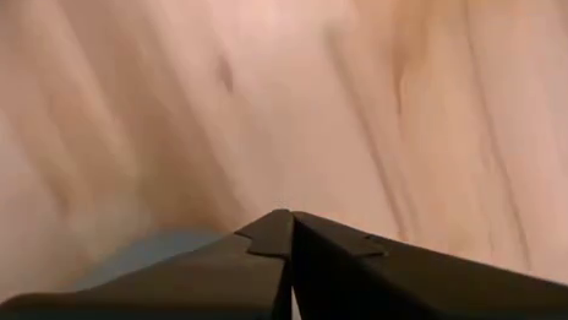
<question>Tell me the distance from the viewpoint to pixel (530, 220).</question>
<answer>26.4 centimetres</answer>
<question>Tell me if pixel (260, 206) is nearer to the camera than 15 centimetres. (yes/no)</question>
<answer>No</answer>
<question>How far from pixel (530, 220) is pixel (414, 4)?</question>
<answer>15.6 centimetres</answer>
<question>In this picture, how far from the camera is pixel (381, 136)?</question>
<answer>22.7 centimetres</answer>
